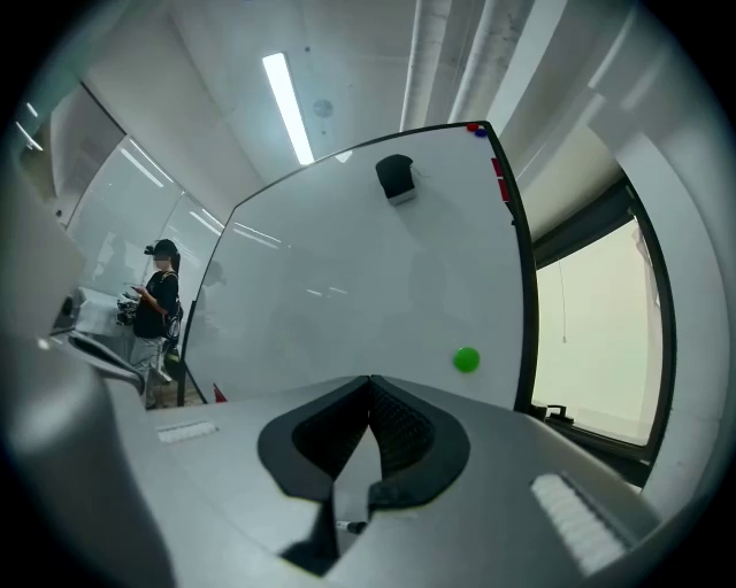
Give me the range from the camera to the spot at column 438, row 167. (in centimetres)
roughly 28.2 cm

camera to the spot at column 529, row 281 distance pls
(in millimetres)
roughly 173 mm

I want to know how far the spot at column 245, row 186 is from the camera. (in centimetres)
roughly 244.7 cm

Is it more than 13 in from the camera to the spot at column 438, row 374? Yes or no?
no

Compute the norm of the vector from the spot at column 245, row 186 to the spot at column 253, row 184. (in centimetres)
roughly 18.8 cm

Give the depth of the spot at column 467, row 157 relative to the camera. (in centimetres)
roughly 26.1 cm

